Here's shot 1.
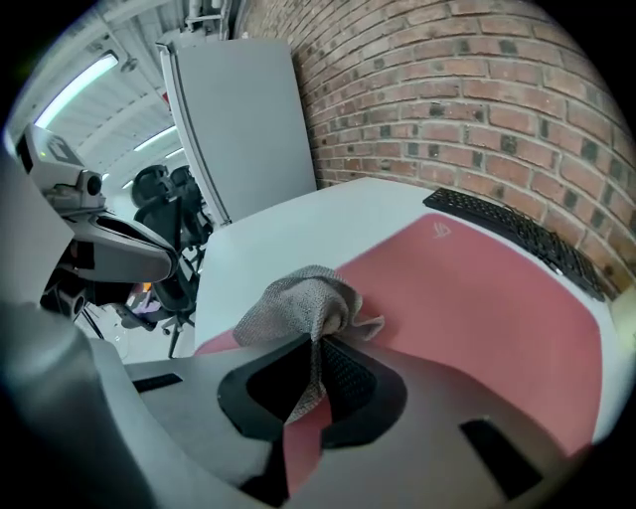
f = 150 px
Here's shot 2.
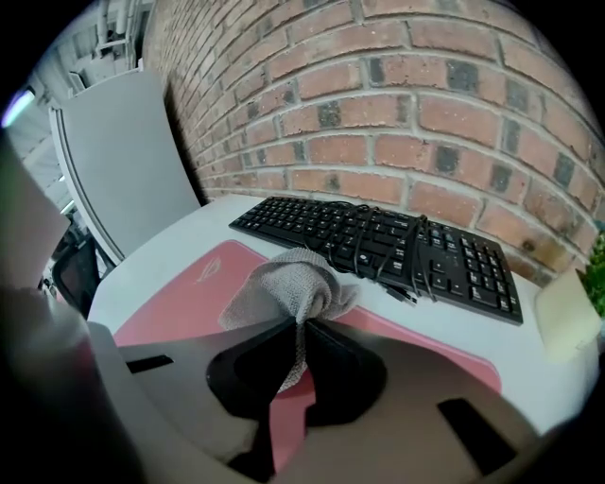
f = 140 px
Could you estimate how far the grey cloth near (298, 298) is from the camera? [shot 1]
In camera coordinates, the grey cloth near (298, 298) has a depth of 118 mm.
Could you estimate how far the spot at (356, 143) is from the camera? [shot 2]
The camera is separated from the spot at (356, 143) by 185 mm.
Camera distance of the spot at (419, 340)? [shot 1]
Looking through the camera, the spot at (419, 340) is about 102 mm away.
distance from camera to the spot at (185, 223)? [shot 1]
The spot at (185, 223) sits 1204 mm from the camera.
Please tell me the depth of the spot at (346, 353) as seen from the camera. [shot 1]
The depth at the spot at (346, 353) is 75 mm.
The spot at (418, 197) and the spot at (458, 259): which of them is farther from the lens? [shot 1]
When the spot at (418, 197) and the spot at (458, 259) are compared by camera distance, the farther is the spot at (418, 197).
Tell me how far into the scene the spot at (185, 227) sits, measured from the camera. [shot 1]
The distance from the camera to the spot at (185, 227) is 1205 mm.
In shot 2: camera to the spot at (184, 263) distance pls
The camera's distance to the spot at (184, 263) comes out to 207 mm.
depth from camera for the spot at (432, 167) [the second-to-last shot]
The range from the camera to the spot at (432, 167) is 326 mm.
